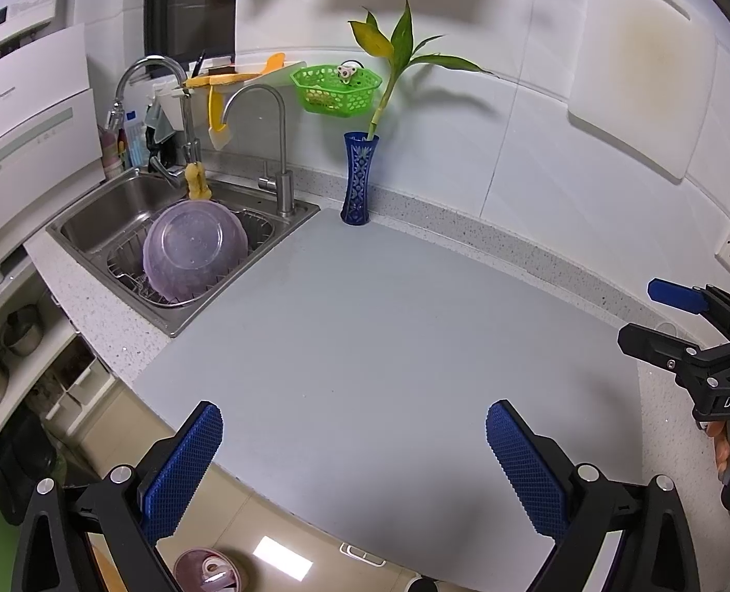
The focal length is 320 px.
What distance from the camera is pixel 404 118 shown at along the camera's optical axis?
50.5 cm

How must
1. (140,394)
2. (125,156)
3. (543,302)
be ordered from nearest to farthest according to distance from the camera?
(140,394) → (543,302) → (125,156)

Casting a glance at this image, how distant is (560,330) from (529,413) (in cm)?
18.7

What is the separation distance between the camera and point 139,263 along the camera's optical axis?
21.78 inches

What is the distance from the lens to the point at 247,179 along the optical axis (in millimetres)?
737

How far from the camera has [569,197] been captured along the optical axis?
448 millimetres

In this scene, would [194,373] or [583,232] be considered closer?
[194,373]

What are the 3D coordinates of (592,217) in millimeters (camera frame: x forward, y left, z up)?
(444, -400, 146)

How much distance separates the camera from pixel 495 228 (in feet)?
1.804

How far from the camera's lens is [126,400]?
1059 mm

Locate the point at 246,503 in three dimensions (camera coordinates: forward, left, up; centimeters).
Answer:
(87.4, 40.9, -71.4)

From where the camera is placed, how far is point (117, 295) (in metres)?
0.420

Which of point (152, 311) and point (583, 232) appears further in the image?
point (583, 232)

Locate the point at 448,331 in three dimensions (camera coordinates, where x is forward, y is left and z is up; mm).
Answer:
(439, -119, -49)

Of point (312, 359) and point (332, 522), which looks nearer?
point (332, 522)

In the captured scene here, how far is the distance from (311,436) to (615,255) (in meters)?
0.592

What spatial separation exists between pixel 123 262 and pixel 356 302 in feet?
1.575

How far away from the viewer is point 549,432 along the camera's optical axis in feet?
1.086

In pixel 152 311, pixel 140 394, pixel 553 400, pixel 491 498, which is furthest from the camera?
pixel 152 311

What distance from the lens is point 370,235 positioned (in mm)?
587

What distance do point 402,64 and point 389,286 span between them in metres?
0.355

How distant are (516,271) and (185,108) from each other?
772mm

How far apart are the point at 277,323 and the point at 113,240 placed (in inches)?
31.30
